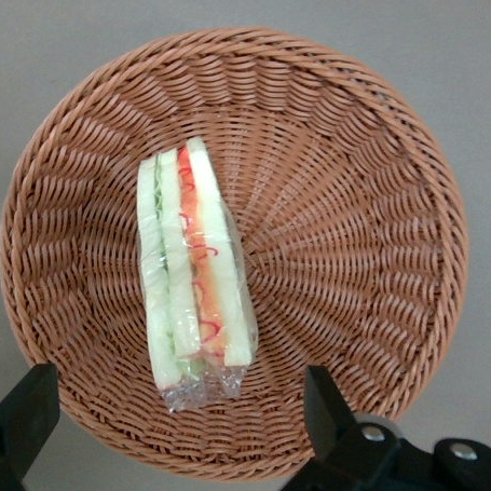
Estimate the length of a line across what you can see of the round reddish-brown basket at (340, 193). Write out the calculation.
Actual size ≈ 29.0 cm
Opposite edges: (28, 360), (435, 141)
Size in the image = √((435 − 28)² + (360 − 141)²) = 462 px
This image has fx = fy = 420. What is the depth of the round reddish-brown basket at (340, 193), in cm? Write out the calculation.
Depth = focal length × actual size / size in the image = 420 × 29.0 / 462 = 26.4 cm
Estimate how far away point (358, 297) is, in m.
0.30
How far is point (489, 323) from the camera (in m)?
0.32
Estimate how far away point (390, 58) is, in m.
0.29
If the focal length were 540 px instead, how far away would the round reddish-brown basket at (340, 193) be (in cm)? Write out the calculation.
Depth = focal length × actual size / size in the image = 540 × 29.0 / 462 = 33.9 cm
